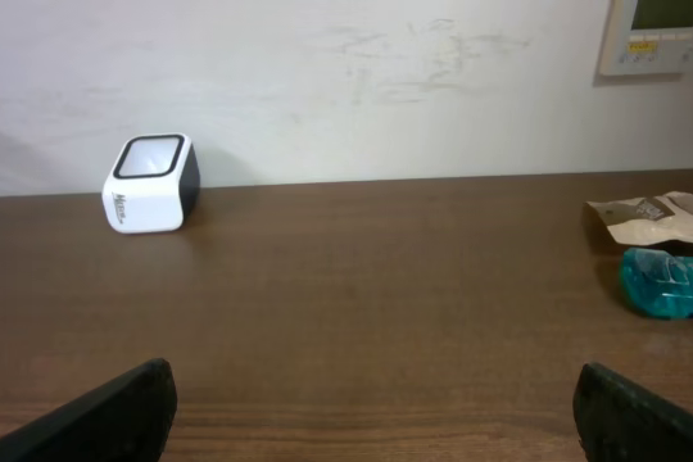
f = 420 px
> From the tips of the fingers, how far is it to the bottle? Measure in cm. Round it. Reply in plain English.
Around 35 cm, I'd say.
